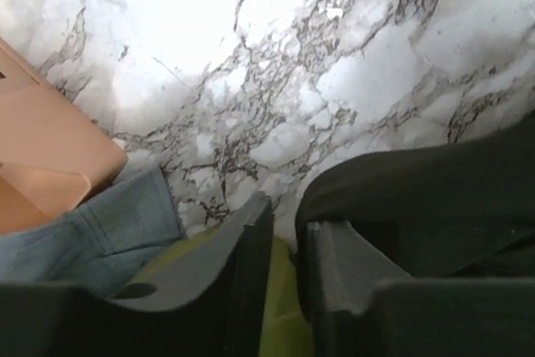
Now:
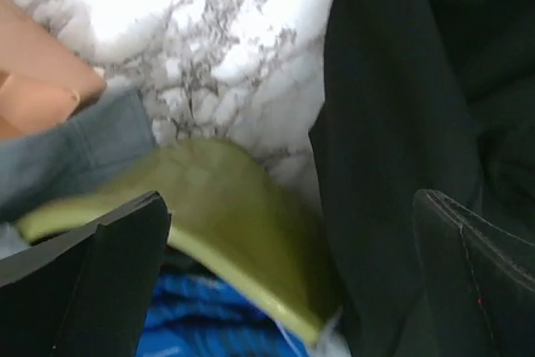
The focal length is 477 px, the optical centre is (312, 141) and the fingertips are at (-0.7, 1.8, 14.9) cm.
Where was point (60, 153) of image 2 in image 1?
[67, 243]
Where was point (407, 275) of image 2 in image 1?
out of view
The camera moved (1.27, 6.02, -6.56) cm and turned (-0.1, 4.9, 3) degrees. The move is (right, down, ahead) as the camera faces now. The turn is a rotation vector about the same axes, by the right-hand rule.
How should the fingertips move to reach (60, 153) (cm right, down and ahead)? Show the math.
Same point in image 1: (67, 243)
Lens distortion: small
With the camera's turn undone = (67, 243) rotated by (0.1, -4.9, -3) degrees = (19, 262)
Shift in y = 262 − 153 = 109 px
Pixels from centre = 262 − 141 = 121 px
Depth = (focal length × move down − pixels from centre × move ahead) ÷ shift = (477 × 6.02 − 121 × (-6.56)) ÷ 109 = (2871.54 − (-793.76)) ÷ 109 = 3665.3 ÷ 109 = 33.6 cm
Right of the camera ≈ -18.0 cm
Down from the camera ≈ 0.9 cm
Offset = (right, down, depth) − fingertips = (-18.0, 0.9, 33.6) − (-0.7, 1.8, 14.9) = (-17.3, -0.9, 18.7) cm
Between the fingers? no
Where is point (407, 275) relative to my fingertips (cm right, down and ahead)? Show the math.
Same point in image 1: out of view, so can't triangulate
Depth by eye ≈ 22.3 cm
Right of the camera = (x − centre x) × depth ÷ focal length = (407 − 312) × 22.3 ÷ 477 = 4.4 cm
Down from the camera = (y − centre y) × depth ÷ focal length = (275 − 141) × 22.3 ÷ 477 = 6.3 cm
Offset = (right, down, depth) − fingertips = (4.4, 6.3, 22.3) − (-0.7, 1.8, 14.9) = (5.1, 4.5, 7.4) cm
Between the fingers? no
